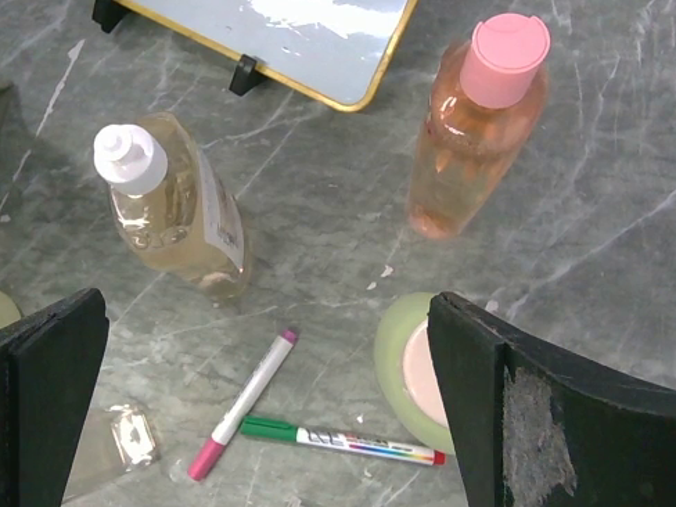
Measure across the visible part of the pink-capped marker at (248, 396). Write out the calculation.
Physical span ~ 12.3 cm
Opposite edges: (193, 478), (293, 331)
Span in the image = sqrt((293 - 193)**2 + (478 - 331)**2) = 178 px
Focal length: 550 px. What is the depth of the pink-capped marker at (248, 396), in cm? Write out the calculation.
Depth = focal length * physical span / span in the image = 550 * 12.3 / 178 = 38.0 cm
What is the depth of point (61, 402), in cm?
11.6
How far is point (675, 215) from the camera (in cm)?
38.8
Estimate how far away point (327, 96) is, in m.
0.419
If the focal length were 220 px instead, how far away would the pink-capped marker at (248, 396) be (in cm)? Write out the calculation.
Depth = focal length * physical span / span in the image = 220 * 12.3 / 178 = 15.2 cm
